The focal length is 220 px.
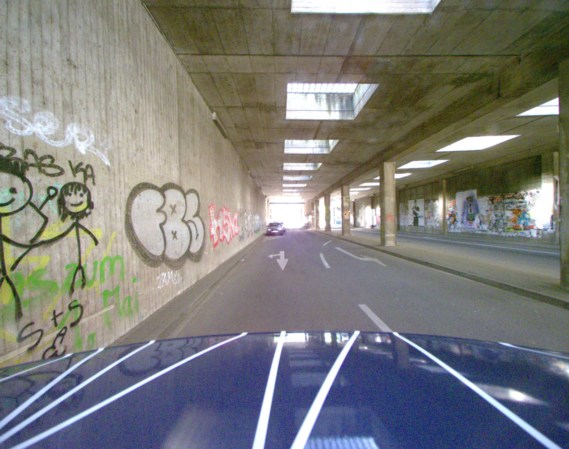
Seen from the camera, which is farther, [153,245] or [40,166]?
[153,245]

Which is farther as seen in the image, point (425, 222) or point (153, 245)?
point (425, 222)

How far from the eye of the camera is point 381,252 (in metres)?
9.66

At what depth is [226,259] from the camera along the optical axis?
8289 mm

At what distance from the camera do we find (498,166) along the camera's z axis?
13170 millimetres

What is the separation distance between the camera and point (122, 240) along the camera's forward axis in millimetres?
2885

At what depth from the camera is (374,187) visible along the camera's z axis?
23.5 meters

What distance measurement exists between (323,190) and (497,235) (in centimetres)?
1469

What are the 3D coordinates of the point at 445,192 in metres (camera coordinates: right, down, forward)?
(12.94, -2.60, 17.63)

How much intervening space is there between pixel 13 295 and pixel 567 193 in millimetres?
7406

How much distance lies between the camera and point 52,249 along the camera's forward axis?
78.7 inches

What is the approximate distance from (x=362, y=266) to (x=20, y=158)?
7924mm

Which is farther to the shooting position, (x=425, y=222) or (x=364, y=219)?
(x=364, y=219)

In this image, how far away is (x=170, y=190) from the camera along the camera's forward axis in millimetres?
4169

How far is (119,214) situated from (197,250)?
8.73 feet

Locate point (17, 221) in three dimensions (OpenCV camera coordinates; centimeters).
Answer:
(-216, -2, 175)

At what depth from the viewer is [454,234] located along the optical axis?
16942 mm

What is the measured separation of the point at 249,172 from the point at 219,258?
855cm

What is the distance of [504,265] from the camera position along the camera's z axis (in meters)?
7.04

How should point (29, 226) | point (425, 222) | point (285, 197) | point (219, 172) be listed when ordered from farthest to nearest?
point (285, 197) > point (425, 222) > point (219, 172) > point (29, 226)

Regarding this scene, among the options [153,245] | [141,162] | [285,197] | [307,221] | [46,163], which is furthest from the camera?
[307,221]

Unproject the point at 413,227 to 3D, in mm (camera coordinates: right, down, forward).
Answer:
(13162, 342, 22311)

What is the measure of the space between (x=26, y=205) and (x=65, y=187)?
1.25 ft
